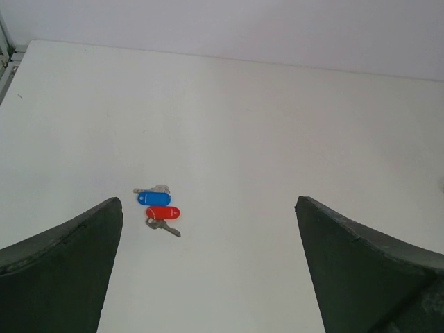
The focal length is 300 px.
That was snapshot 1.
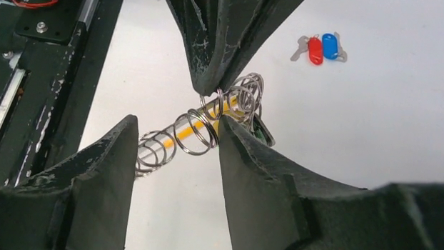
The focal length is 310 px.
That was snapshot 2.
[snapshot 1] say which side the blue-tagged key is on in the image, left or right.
left
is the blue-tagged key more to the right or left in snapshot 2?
right
